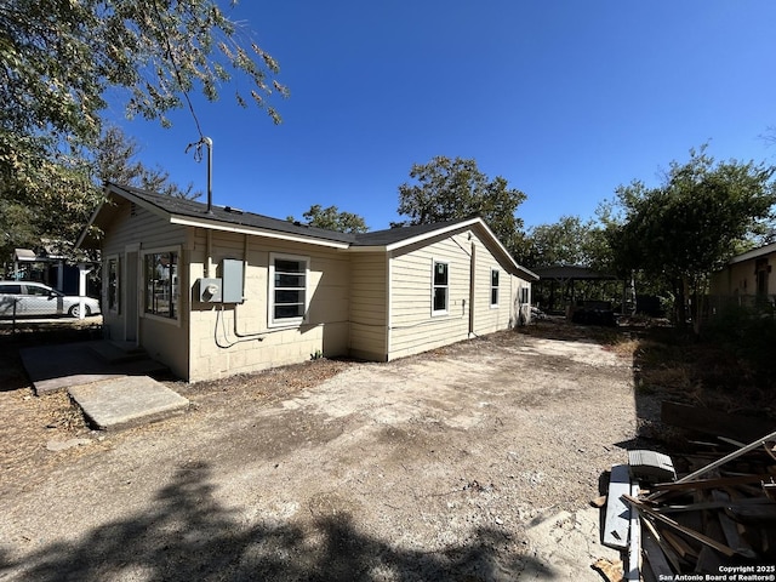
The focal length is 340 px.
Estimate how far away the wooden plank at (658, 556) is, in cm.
207.1
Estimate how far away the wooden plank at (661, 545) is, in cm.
214.2
